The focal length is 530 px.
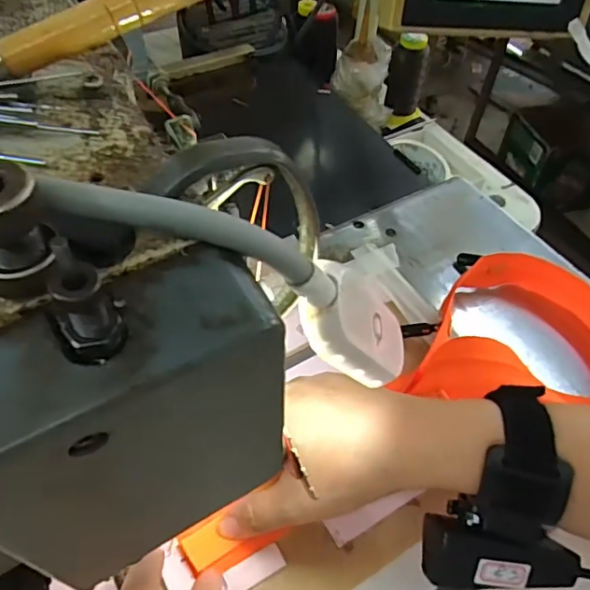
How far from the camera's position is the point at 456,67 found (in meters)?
1.849

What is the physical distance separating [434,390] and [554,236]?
119.0cm

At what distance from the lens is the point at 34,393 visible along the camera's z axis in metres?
0.108

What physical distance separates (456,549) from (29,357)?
22.2 centimetres

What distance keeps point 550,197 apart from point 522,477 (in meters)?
1.374

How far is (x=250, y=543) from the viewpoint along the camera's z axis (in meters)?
0.306

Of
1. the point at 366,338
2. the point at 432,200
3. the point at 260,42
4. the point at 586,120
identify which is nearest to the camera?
the point at 366,338

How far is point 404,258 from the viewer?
1.460 feet

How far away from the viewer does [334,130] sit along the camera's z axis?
2.620 ft

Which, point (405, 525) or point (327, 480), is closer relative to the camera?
point (327, 480)

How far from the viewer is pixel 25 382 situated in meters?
0.109

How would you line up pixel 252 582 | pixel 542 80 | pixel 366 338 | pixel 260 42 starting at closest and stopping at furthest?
1. pixel 366 338
2. pixel 252 582
3. pixel 260 42
4. pixel 542 80

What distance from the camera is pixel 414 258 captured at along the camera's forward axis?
446mm

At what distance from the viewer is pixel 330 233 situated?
467 millimetres

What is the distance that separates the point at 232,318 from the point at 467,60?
78.38 inches

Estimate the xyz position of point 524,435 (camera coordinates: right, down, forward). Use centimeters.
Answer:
(10.3, 6.3, 23.8)

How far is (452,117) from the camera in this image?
1752mm

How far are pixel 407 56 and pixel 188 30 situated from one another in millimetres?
291

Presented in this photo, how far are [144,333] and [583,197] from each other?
5.234ft

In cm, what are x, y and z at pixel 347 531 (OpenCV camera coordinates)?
(3.1, 14.0, 31.2)

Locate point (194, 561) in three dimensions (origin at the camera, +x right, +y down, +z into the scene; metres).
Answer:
(-0.056, 0.147, 0.292)

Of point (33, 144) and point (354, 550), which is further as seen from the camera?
point (354, 550)

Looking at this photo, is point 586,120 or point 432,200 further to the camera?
point 586,120
